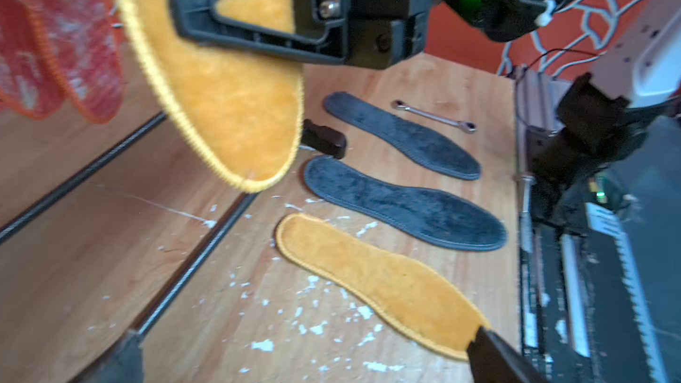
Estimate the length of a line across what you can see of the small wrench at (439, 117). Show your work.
True size ≈ 14.0 cm
Edges: (392, 102), (475, 129)
Size in pixels = √((475 - 392)² + (129 - 102)²) = 87 px
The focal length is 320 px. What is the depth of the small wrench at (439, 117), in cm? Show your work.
Depth = focal length × true size / size in pixels = 320 × 14.0 / 87 = 51.5 cm
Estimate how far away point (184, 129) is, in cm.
13.1
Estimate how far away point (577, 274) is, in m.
0.373
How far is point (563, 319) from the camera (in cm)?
33.9
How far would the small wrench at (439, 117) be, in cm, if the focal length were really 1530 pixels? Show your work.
Depth = focal length × true size / size in pixels = 1530 × 14.0 / 87 = 246.2 cm
